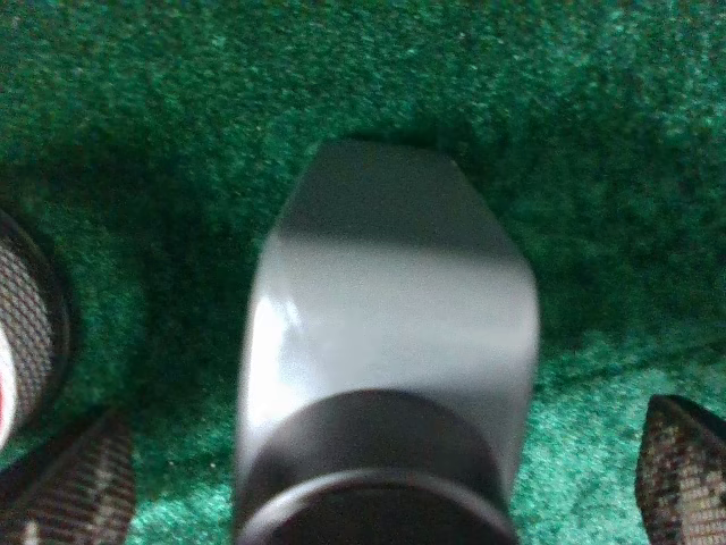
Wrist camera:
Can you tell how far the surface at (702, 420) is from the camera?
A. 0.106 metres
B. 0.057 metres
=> A
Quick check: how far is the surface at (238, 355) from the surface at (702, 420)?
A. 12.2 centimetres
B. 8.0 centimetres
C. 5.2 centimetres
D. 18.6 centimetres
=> A
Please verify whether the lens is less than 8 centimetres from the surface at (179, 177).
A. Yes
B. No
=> B
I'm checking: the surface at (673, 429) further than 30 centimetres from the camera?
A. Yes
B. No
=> B
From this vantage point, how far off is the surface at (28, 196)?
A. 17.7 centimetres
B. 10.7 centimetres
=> A
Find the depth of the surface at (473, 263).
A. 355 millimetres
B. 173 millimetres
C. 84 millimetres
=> C
